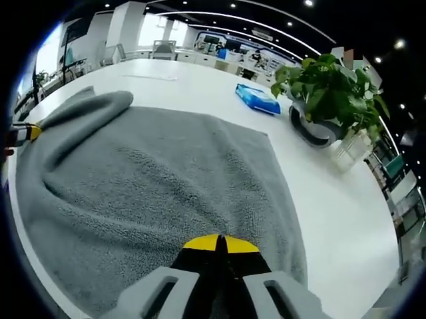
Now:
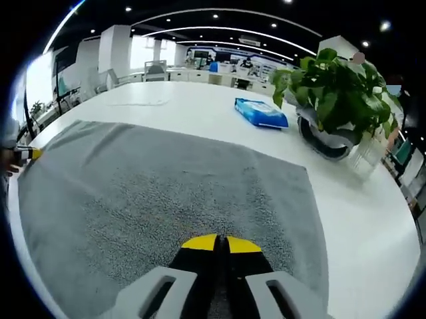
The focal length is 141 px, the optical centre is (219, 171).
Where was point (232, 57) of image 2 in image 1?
[242, 47]
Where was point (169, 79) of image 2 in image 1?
[176, 59]
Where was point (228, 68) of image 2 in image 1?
[236, 57]
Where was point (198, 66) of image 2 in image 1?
[206, 51]
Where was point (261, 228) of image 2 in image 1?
[243, 172]
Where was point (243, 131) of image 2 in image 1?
[239, 110]
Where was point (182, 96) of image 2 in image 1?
[189, 76]
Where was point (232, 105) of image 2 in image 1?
[233, 89]
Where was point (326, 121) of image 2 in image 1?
[312, 113]
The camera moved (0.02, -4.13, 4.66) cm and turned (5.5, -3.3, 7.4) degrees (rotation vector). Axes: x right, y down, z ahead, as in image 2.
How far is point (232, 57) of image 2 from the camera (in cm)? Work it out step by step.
In image 1: (242, 47)
Lens distortion: too large to triangulate
Depth ≈ 423.7 cm
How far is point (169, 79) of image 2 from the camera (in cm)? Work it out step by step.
In image 1: (176, 59)
Lens distortion: too large to triangulate
Depth ≈ 222.8 cm
